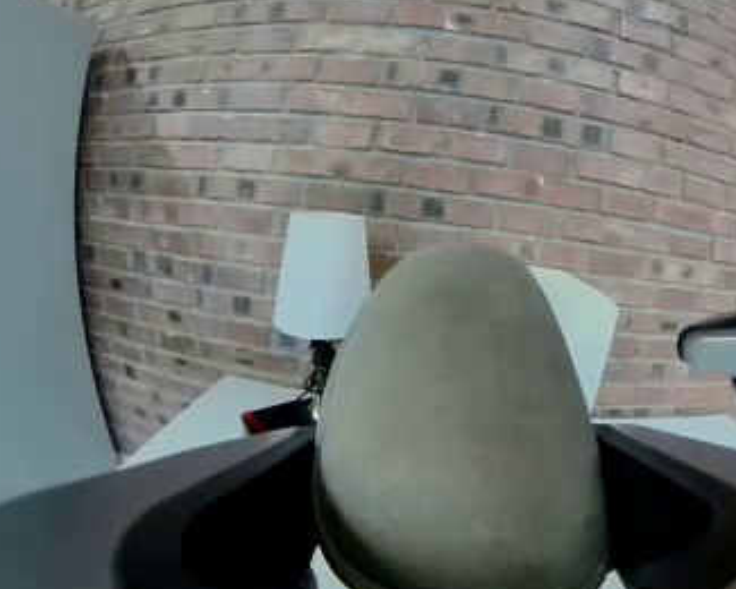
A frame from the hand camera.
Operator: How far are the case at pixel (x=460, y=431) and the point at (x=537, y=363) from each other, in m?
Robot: 0.027
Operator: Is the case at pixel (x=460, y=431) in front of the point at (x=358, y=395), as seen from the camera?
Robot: Yes
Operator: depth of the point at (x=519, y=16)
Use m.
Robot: 0.462
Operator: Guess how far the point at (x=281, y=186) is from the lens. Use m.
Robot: 0.647
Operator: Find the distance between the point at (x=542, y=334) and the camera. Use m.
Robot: 0.084
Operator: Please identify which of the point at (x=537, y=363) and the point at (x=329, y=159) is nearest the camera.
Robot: point at (x=537, y=363)
